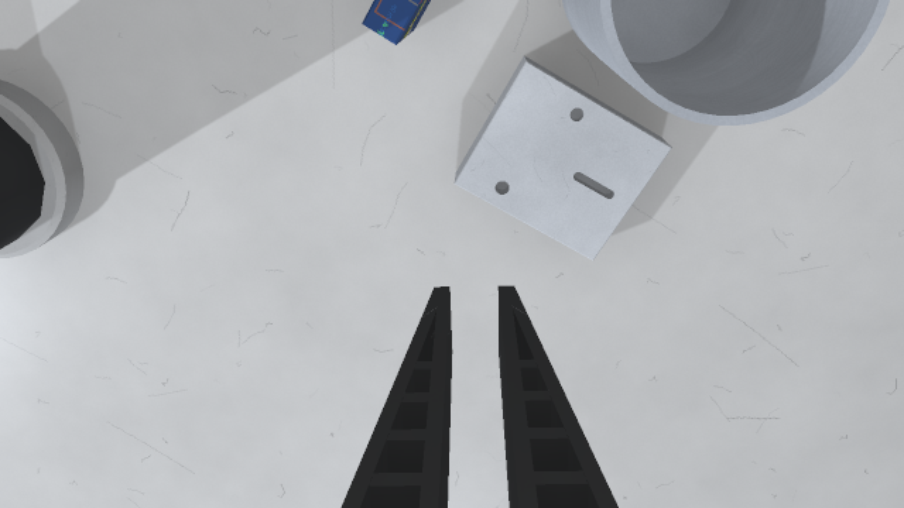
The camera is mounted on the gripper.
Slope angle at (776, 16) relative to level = 90°
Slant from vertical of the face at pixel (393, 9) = 90°
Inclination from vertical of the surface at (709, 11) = 90°
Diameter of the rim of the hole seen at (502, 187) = 0.3 inches
